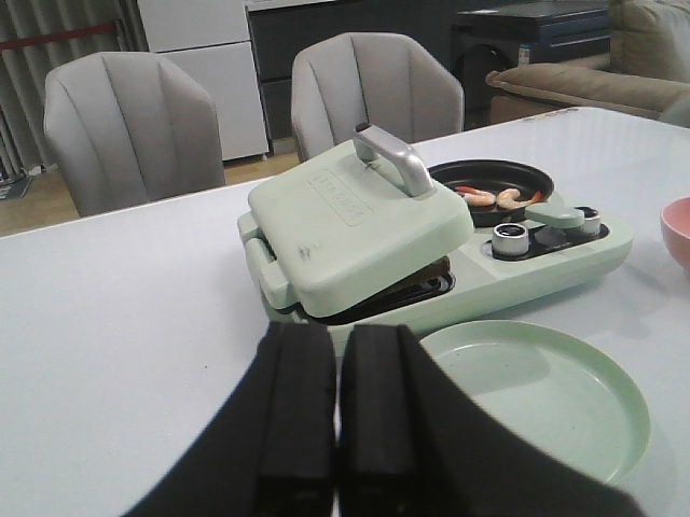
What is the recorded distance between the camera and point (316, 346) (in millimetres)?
104

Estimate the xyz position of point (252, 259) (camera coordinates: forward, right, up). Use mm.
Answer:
(527, -93, -24)

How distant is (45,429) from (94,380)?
60 millimetres

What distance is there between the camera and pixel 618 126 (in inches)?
39.74

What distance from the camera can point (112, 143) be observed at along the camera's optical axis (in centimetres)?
161.2

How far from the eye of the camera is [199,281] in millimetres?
644

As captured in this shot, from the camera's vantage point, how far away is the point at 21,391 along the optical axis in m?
0.49

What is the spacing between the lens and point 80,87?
154.9 cm

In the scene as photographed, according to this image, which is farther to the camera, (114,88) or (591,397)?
(114,88)

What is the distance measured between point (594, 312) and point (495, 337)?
114 millimetres

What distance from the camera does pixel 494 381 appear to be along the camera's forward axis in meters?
0.44

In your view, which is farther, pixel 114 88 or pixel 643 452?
pixel 114 88

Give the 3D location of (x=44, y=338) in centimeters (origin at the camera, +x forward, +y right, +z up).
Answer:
(56.7, -32.1, -11.1)

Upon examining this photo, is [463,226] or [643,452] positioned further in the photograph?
[463,226]

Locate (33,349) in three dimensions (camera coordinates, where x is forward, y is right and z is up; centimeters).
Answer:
(55.1, -32.2, -11.9)

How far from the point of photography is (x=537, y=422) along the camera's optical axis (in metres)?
0.40

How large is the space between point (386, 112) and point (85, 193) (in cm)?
88.9

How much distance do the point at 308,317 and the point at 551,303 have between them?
25.3 centimetres

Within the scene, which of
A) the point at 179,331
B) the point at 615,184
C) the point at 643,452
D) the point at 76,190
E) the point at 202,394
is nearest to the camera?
the point at 643,452

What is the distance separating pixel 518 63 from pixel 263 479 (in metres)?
2.26

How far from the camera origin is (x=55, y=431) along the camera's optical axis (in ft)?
1.46

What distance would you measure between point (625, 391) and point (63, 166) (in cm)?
149.7

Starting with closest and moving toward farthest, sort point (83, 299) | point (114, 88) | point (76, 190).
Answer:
point (83, 299) → point (76, 190) → point (114, 88)
